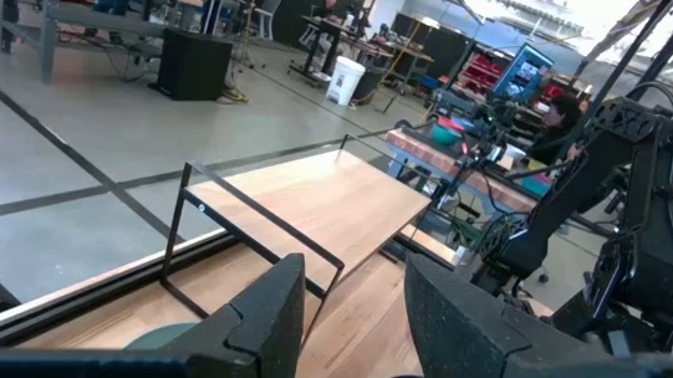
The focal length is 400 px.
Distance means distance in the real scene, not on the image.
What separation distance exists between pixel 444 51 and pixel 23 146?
14.670ft

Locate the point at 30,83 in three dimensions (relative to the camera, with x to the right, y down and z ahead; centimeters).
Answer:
(-224.4, -77.0, 287.7)

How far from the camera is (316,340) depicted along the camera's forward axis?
52.5 centimetres

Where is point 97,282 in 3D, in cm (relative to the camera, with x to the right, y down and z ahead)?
(-27.2, 10.7, 44.3)

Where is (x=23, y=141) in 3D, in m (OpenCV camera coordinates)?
(-1.784, -0.272, 2.221)

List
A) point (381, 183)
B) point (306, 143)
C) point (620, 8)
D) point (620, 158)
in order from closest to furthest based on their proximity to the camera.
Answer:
point (620, 158), point (381, 183), point (306, 143), point (620, 8)

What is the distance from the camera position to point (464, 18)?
5.035 m

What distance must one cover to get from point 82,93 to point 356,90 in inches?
128.21

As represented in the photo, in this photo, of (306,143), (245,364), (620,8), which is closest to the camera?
(245,364)

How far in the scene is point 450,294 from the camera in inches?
3.17

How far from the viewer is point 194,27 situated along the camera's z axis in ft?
12.903

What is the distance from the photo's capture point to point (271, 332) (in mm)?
63

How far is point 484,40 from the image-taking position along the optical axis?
4.978 meters

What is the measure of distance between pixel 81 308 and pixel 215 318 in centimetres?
44.8

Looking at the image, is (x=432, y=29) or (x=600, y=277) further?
(x=432, y=29)

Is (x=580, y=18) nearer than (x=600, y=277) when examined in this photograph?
No

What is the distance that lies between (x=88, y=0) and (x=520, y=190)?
11.847 ft

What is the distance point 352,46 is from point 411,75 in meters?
0.850

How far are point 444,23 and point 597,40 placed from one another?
5.597ft

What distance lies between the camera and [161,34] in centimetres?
357.1

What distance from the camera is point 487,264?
0.745 meters

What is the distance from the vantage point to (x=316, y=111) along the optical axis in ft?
16.809

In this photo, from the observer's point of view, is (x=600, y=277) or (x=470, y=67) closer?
(x=600, y=277)
